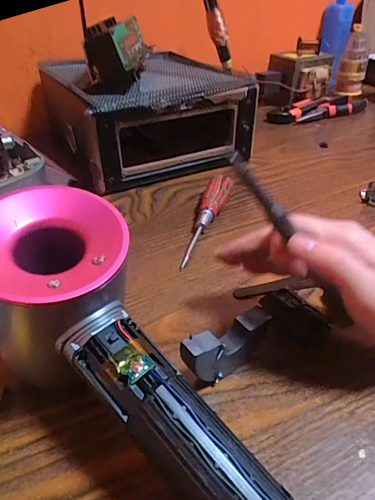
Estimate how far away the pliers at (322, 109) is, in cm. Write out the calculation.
Opposite edges: (265, 119), (366, 99)
Physical size across the line of sight ~ 17.3 cm
Size in the image = sqrt((366 - 265)**2 + (119 - 99)**2) = 103 px
Focal length ~ 390 px
Distance from the camera = focal length * physical size / size in the image = 390 * 17.3 / 103 = 65.5 cm
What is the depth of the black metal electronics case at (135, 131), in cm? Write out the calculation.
Opposite edges: (49, 121), (257, 105)
Physical size across the line of sight ~ 25.8 cm
Size in the image = sqrt((257 - 49)**2 + (121 - 105)**2) = 209 px
Distance from the camera = focal length * physical size / size in the image = 390 * 25.8 / 209 = 48.1 cm
